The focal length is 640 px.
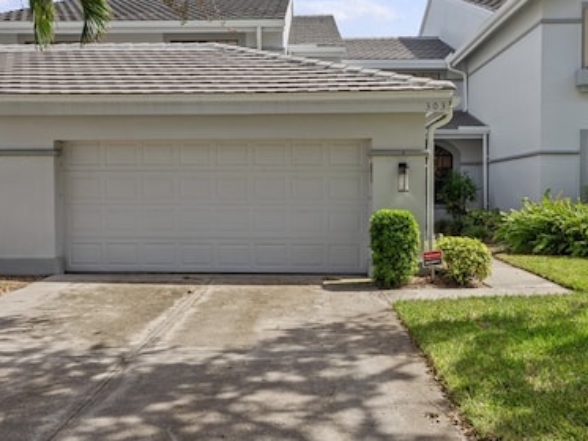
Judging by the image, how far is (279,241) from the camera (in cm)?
1065

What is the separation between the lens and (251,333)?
6820mm

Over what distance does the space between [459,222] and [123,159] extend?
9868 millimetres

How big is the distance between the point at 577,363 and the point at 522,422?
1474 mm

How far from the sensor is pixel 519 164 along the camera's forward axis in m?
16.2

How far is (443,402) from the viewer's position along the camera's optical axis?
15.6ft

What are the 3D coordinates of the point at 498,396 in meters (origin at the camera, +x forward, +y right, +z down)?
(4.65, 1.47, 1.26)

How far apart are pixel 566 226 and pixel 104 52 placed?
1006cm

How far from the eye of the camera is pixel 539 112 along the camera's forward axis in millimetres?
14611

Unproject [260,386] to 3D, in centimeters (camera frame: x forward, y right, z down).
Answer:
(510, -26, 132)

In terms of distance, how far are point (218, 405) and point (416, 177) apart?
6276 millimetres

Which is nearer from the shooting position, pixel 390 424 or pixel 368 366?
pixel 390 424

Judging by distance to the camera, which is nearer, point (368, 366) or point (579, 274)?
point (368, 366)

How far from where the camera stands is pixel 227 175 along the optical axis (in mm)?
10623

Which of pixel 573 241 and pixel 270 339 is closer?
pixel 270 339

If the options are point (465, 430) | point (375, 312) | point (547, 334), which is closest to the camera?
point (465, 430)

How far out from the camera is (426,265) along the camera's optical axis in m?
9.58

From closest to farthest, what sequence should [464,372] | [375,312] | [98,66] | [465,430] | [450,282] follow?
[465,430] → [464,372] → [375,312] → [450,282] → [98,66]

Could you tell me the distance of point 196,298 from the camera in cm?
871

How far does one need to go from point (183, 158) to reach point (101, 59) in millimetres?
3758

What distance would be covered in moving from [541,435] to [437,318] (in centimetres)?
312

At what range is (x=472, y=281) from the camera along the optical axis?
929 centimetres

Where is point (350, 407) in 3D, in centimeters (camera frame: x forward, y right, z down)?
(466, 41, 135)
